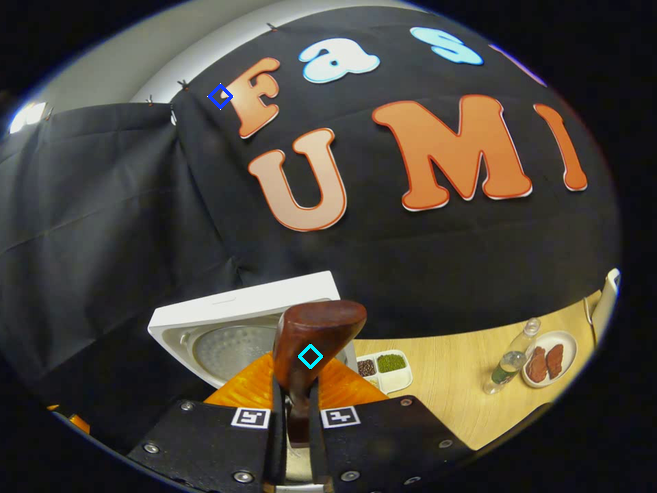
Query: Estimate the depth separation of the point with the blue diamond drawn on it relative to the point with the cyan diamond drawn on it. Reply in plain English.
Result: That's about 48.4 cm.
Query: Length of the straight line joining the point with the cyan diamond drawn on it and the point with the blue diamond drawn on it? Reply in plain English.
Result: Around 92.0 cm.
